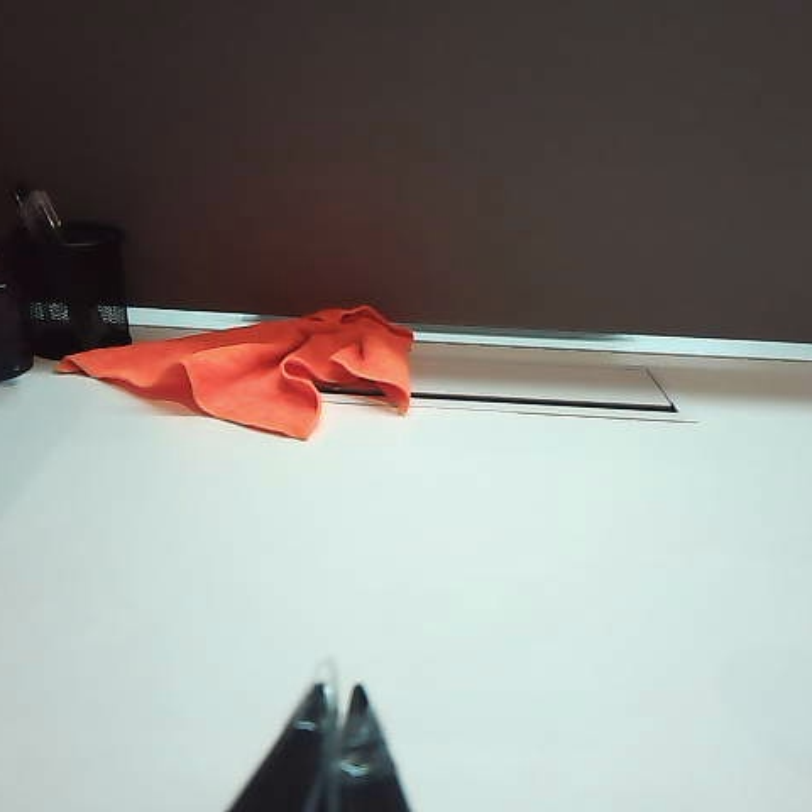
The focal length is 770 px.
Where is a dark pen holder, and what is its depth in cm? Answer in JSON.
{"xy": [70, 278], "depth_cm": 63.3}
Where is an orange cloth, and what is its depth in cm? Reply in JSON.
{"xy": [254, 376], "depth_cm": 60.9}
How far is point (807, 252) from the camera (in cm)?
68.0
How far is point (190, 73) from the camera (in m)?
0.625
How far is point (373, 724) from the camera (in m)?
0.315
